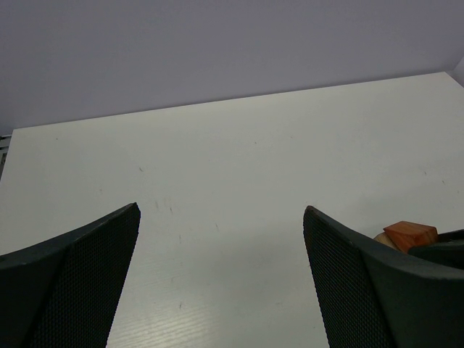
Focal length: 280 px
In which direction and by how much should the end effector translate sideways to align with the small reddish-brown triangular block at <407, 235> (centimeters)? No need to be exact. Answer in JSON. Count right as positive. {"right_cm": 19}
